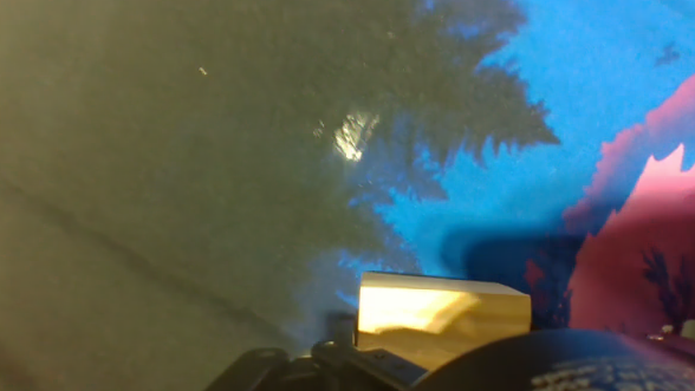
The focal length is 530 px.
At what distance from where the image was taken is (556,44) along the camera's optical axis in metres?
0.255

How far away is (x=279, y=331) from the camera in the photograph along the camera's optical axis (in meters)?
0.270

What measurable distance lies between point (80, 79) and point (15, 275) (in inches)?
4.28

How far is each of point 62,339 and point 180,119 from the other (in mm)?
132

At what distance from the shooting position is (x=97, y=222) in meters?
0.276

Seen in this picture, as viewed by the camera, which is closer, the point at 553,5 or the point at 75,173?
the point at 553,5

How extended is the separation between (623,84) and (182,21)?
0.215 metres

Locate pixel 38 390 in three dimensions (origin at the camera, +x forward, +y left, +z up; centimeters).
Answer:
(28.3, 16.4, -10.4)

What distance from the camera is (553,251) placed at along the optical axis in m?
0.258

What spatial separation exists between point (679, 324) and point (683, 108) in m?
0.102

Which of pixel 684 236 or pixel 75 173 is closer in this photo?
pixel 684 236

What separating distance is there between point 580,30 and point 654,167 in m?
0.073

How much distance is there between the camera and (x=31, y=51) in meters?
0.276

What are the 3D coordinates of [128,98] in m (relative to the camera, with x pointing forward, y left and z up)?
(0.272, 0.111, 0.049)

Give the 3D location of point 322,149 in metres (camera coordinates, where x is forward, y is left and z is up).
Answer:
(0.265, 0.013, 0.023)

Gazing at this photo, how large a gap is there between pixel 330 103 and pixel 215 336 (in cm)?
13.2

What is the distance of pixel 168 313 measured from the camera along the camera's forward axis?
0.902ft

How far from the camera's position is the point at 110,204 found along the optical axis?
275mm

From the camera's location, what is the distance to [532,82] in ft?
0.840

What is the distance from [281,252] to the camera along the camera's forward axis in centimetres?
26.9
